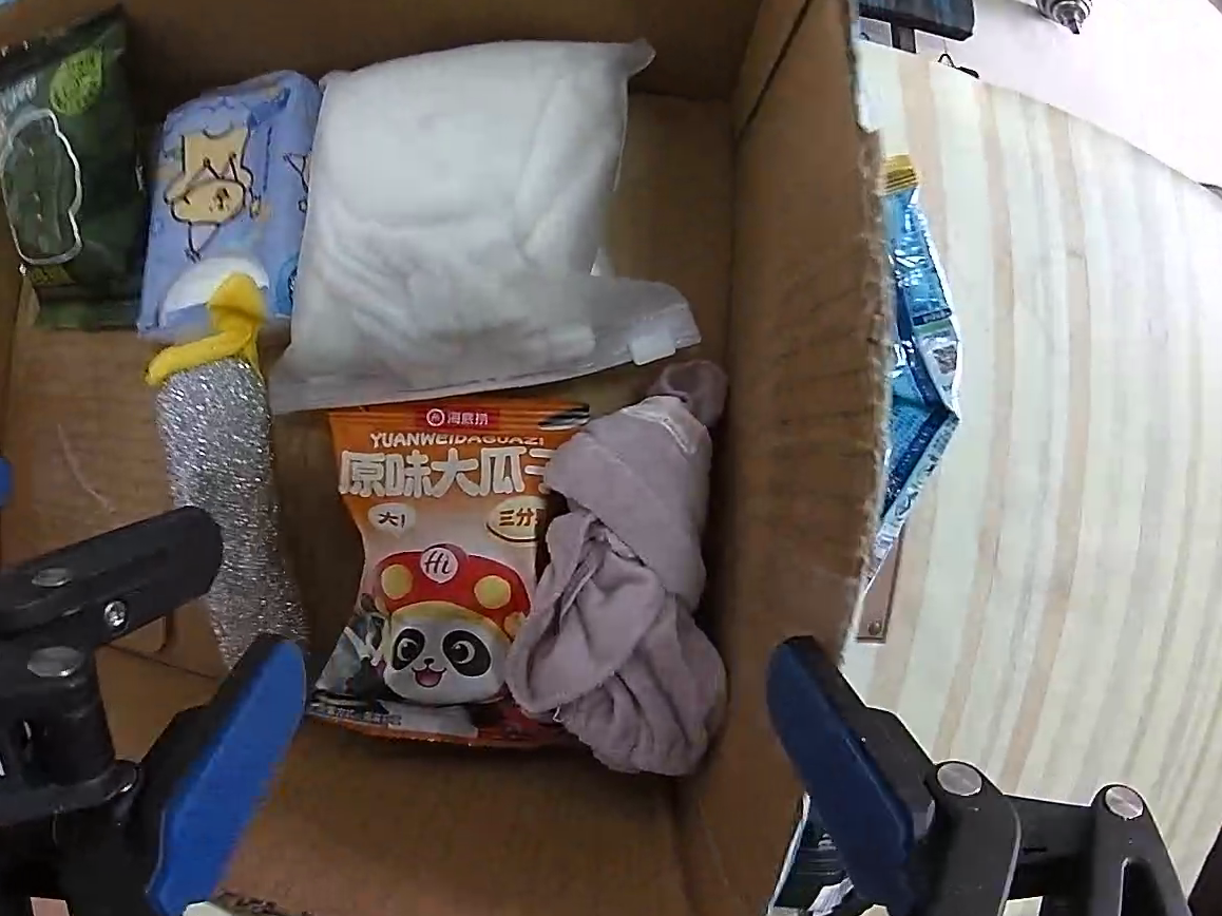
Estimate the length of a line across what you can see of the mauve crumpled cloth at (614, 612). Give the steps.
Physical size ≈ 9.6 cm
Edges: (613, 411), (616, 770)
Size in the image = √((616 − 613)² + (770 − 411)²) = 359 px
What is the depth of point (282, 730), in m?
0.10
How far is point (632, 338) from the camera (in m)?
0.17
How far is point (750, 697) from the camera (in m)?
0.14
